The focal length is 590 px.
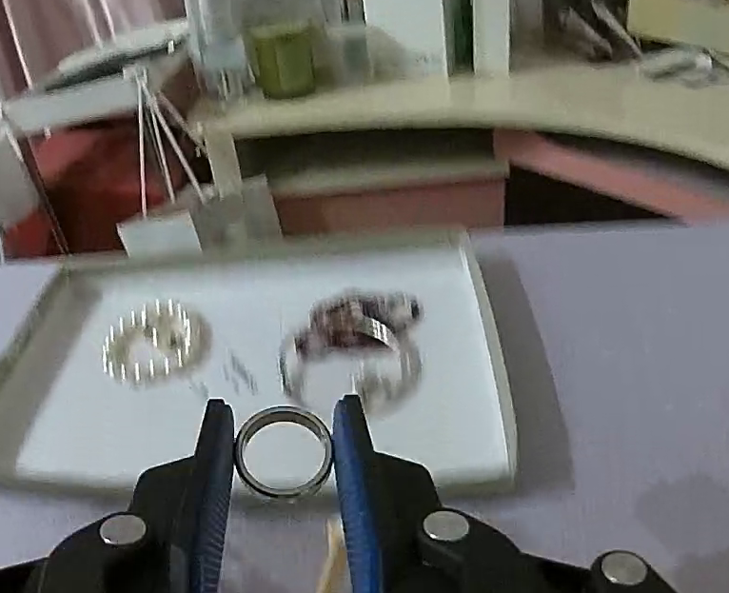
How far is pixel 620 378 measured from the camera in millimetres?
308

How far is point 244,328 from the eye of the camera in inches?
14.57

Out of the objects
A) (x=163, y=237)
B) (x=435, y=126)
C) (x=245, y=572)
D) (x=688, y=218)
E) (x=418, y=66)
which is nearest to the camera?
(x=245, y=572)

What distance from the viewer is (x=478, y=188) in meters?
0.772

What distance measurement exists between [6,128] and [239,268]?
48.2 centimetres

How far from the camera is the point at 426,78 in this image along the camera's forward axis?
75.0cm

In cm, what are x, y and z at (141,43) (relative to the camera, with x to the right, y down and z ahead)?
(-35.3, -41.1, 83.7)

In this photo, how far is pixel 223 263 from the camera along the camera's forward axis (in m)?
0.403

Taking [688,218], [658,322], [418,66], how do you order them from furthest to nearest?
[418,66], [688,218], [658,322]

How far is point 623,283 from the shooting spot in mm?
369

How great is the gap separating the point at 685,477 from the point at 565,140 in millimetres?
521

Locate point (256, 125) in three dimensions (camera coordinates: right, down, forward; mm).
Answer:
(-128, -208, 682)

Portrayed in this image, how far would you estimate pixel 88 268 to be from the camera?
406 mm

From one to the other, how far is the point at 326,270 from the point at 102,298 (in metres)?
0.171

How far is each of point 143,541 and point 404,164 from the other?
2.381 ft

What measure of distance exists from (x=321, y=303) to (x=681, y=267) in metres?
0.256

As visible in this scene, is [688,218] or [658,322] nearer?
[658,322]

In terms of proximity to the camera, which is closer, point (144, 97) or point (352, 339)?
point (352, 339)

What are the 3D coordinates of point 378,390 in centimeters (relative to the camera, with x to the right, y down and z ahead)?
(0.8, 5.1, 31.9)

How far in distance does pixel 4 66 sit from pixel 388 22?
75.1 cm

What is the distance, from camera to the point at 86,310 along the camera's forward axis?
0.399 metres

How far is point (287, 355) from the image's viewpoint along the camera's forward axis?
34.7cm
